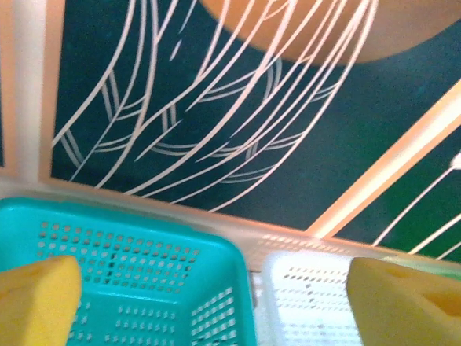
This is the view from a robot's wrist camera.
What left/right and up/down correction puts the teal basket at (x=165, y=283) dead ahead of the jaws? In mm, please. Return JSON. Use signs: + is right and up.
Answer: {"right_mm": -53, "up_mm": -220}
Please state the horizontal and vertical adjustment that aligns the gripper's axis with the white basket at (x=302, y=302). In mm, please. Return JSON. Positive means right and up.
Answer: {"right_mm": 130, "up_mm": -299}
How far does the camera sit from the white basket at (x=302, y=302)? In mm, please. Return JSON.
Answer: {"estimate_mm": 432}
What is the forward (approach-axis) distance from the jaw tips to the teal basket at (x=165, y=283)? In mm, please. Return JSON.
Answer: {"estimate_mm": 192}
